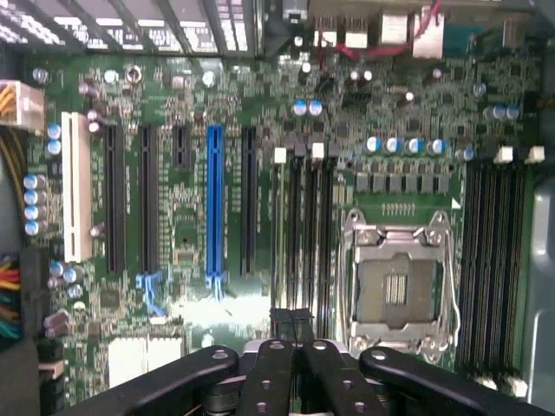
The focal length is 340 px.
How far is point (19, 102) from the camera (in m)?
0.18
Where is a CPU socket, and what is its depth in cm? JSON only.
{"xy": [403, 302], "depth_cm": 22.3}
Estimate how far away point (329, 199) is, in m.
0.21
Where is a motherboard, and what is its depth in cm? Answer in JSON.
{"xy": [214, 197], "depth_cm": 20.8}
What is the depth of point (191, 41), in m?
0.19
